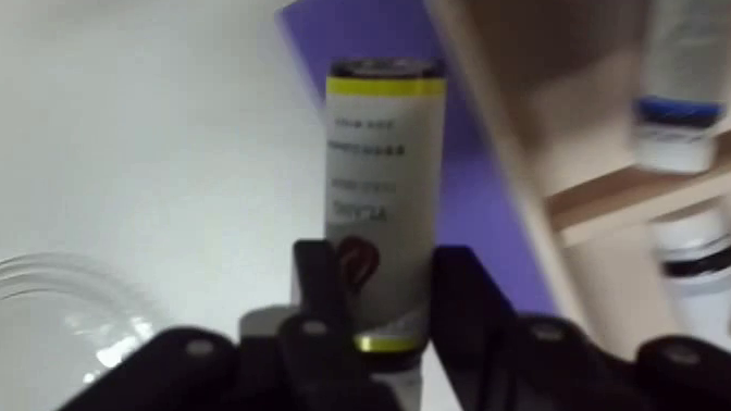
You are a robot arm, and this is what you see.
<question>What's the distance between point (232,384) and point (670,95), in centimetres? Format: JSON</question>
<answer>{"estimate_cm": 18.3}</answer>
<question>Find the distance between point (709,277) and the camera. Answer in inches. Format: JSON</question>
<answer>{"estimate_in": 10.5}</answer>
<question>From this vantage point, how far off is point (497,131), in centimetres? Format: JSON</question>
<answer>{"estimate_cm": 25.3}</answer>
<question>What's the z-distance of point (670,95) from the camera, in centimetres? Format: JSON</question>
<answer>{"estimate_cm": 25.2}</answer>
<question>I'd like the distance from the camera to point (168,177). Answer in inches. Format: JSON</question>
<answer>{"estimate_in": 11.4}</answer>
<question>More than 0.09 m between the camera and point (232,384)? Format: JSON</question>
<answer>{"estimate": true}</answer>
